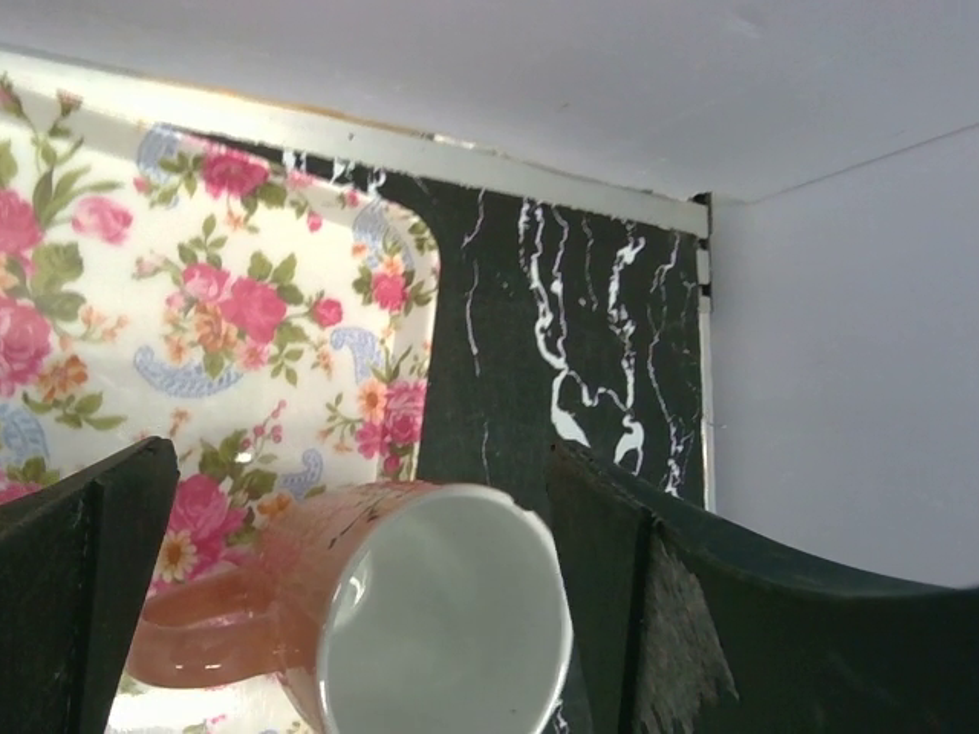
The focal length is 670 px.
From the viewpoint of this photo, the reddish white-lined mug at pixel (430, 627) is 23.1 cm away.
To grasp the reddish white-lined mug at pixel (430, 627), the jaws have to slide right.
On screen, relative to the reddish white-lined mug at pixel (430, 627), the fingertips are higher.
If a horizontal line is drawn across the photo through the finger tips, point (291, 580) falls below it.
